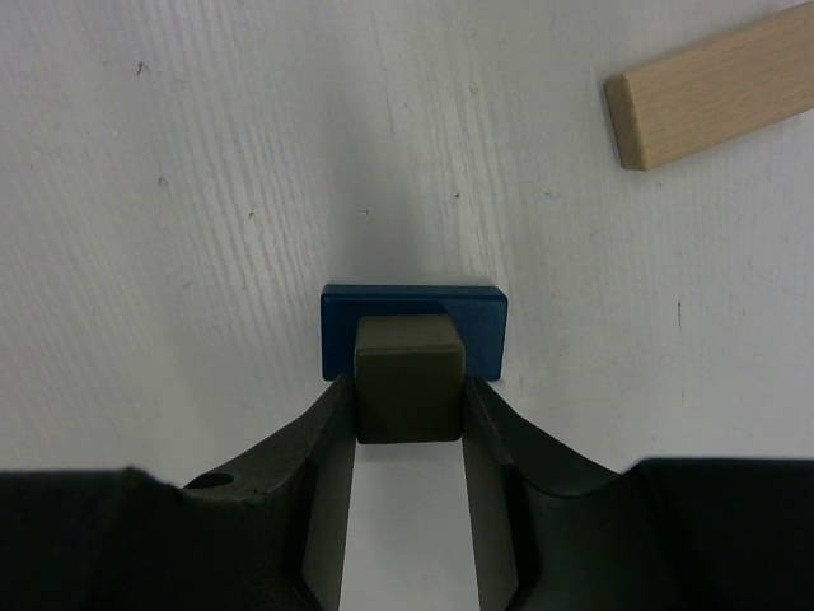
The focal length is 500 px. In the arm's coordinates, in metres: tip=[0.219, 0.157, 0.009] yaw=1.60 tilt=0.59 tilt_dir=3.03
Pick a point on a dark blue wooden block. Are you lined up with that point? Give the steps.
Dark blue wooden block: pixel (476, 308)
Going straight down, the gripper lands at: (412, 373)
Offset right in the picture ≈ 0.020 m
Offset up in the picture ≈ 0.016 m
Picture right, in the arm's axes = (cos(yaw), sin(yaw)) = (cos(1.60), sin(1.60)) = (-0.029, 1.000)
Picture up, in the arm's axes = (-sin(yaw), cos(yaw)) = (-1.000, -0.029)
Move = offset right × picture right + offset up × picture up = 0.020 × (-0.029, 1.000) + 0.016 × (-1.000, -0.029) = (-0.017, 0.020) m
Target = tip + move = (0.219, 0.157) + (-0.017, 0.020) = (0.202, 0.177) m
Length of the move = √((-0.017)² + 0.020²) = 0.026 m
Lined up (within 0.02 m)? 0.026 ≥ 0.02, so no
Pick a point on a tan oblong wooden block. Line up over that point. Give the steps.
Tan oblong wooden block: pixel (742, 82)
Going straight down, the gripper lands at: (412, 373)
Offset right in the picture ≈ 0.096 m
Offset up in the picture ≈ 0.082 m
Picture right, in the arm's axes = (cos(yaw), sin(yaw)) = (cos(1.60), sin(1.60)) = (-0.029, 1.000)
Picture up, in the arm's axes = (-sin(yaw), cos(yaw)) = (-1.000, -0.029)
Move = offset right × picture right + offset up × picture up = 0.096 × (-0.029, 1.000) + 0.082 × (-1.000, -0.029) = (-0.085, 0.094) m
Target = tip + move = (0.219, 0.157) + (-0.085, 0.094) = (0.134, 0.251) m
Length of the move = √((-0.085)² + 0.094²) = 0.127 m
Lined up to begin with (within 0.02 m)? 0.127 ≥ 0.02, so no
